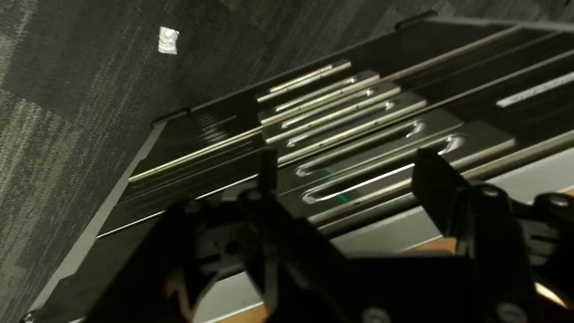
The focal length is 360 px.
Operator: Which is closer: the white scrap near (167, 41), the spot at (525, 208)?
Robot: the spot at (525, 208)
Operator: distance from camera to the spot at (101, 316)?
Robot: 0.076 meters
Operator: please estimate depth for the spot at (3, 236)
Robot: 1.238 meters
